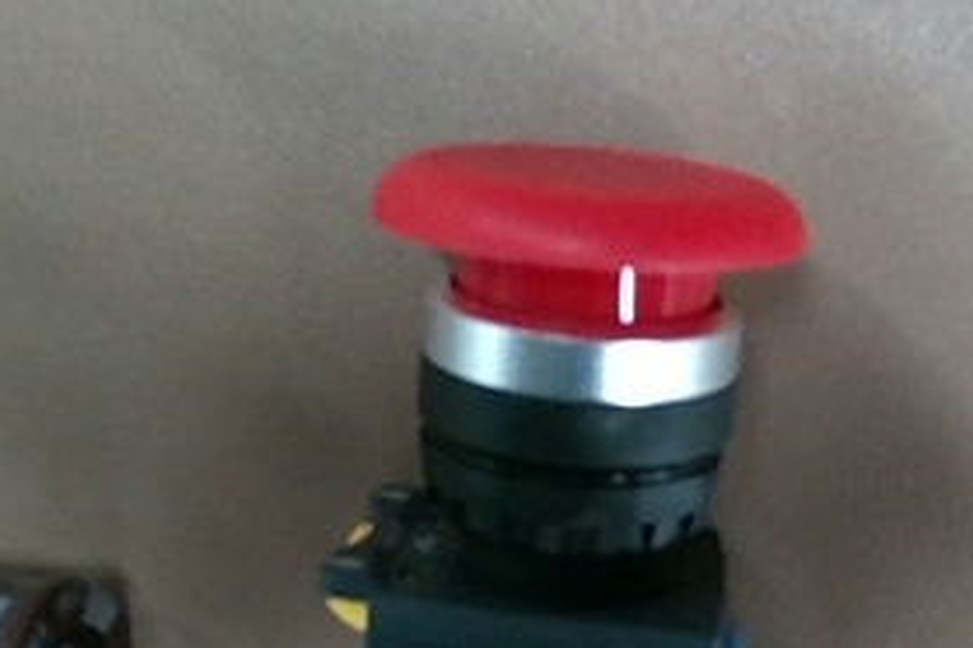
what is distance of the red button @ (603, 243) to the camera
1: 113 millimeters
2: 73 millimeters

1

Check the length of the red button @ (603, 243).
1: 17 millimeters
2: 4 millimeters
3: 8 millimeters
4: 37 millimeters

4

